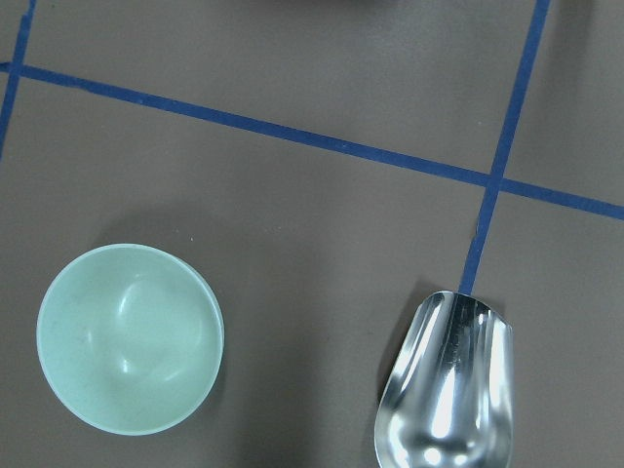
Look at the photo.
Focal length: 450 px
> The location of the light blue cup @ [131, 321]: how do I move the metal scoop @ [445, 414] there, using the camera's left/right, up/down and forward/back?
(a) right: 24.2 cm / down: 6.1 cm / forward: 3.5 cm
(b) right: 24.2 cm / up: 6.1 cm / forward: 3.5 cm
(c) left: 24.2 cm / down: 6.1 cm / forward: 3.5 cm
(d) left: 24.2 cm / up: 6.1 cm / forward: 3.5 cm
(d) left: 24.2 cm / up: 6.1 cm / forward: 3.5 cm
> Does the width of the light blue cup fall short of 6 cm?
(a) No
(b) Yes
(a) No
